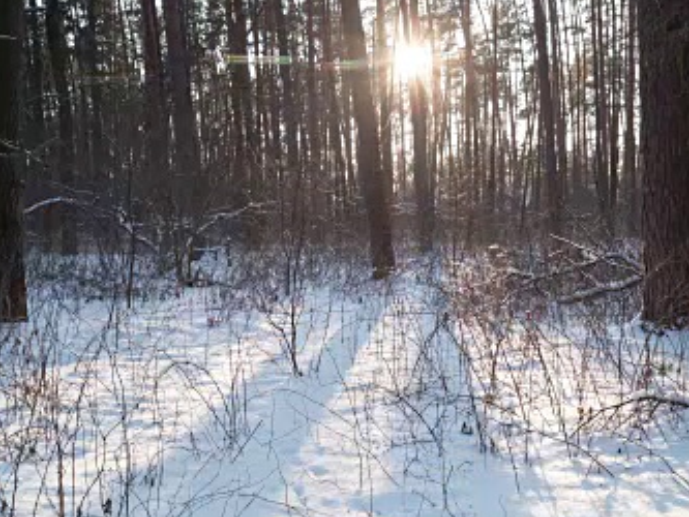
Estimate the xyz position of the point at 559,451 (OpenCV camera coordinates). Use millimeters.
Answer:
(976, 877, 2925)

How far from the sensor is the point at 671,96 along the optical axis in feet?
16.6

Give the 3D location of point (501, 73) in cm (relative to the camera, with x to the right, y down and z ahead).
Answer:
(719, -838, 3029)

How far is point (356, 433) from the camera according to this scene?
3.30 metres

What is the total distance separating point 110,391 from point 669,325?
4006 millimetres

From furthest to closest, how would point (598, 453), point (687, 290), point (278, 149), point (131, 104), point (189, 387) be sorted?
point (278, 149) → point (131, 104) → point (687, 290) → point (189, 387) → point (598, 453)

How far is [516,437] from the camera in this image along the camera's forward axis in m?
3.15

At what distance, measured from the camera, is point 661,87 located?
5.08 metres

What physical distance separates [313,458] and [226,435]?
479mm

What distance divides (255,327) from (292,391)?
2.86 meters

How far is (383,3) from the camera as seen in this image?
22.9 metres

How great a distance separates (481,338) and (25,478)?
3.34 m

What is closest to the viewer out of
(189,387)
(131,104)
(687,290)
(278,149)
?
(189,387)

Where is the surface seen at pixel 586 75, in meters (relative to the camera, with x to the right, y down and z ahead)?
(10.79, -8.12, 29.30)

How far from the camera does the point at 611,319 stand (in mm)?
5896

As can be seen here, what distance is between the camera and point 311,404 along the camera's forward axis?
389 centimetres

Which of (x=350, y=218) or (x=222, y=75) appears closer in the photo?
(x=350, y=218)

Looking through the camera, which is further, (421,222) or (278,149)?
(278,149)

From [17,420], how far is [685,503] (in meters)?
3.25

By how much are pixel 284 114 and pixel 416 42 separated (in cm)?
1039

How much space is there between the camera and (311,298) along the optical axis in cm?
886

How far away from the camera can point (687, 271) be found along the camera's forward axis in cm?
501

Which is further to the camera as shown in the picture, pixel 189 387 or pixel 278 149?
pixel 278 149
